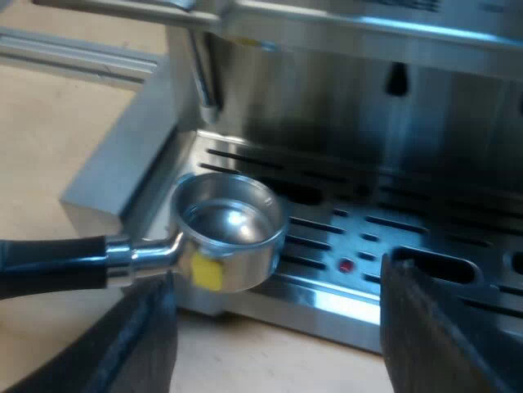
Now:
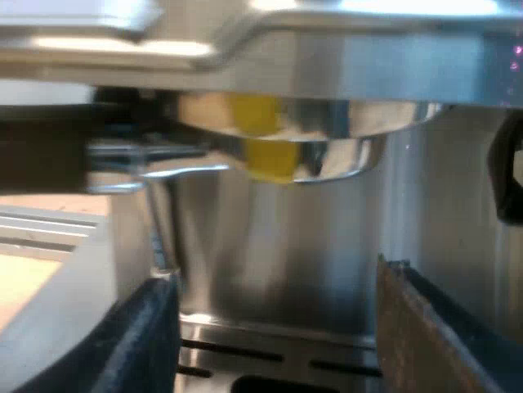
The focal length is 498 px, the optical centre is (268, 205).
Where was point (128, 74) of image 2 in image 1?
[183, 23]
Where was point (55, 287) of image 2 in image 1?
[134, 112]
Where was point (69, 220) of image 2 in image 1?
[135, 57]
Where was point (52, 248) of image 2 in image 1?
[125, 79]
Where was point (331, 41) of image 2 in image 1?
[276, 17]
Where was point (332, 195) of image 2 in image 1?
[322, 58]
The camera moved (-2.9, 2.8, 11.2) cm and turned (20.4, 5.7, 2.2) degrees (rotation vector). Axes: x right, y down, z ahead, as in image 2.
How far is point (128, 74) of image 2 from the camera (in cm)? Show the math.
In image 1: (183, 23)
Lens distortion: small
Corrected for the turn = (183, 23) rotated by (-20.4, -5.7, -2.2) degrees = (134, 210)
Disparity in y = 210 - 74 = 136 px
Pixels from centre = 210 - 205 = 5 px
Depth = (focal length * move down - pixels from centre * move ahead) / disparity = (498 * 2.8 - 5 * 11.2) / 136 = (1394.4 - 56) / 136 = 1338.4 / 136 = 9.8 cm
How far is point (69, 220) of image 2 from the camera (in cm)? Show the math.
In image 1: (135, 57)
Lens distortion: small
Corrected for the turn = (135, 57) rotated by (-20.4, -5.7, -2.2) degrees = (84, 243)
Disparity in y = 243 - 220 = 23 px
Pixels from centre = 243 - 205 = 38 px
Depth = (focal length * move down - pixels from centre * move ahead) / disparity = (498 * 2.8 - 38 * 11.2) / 23 = (1394.4 - 425.6) / 23 = 968.8 / 23 = 42.1 cm
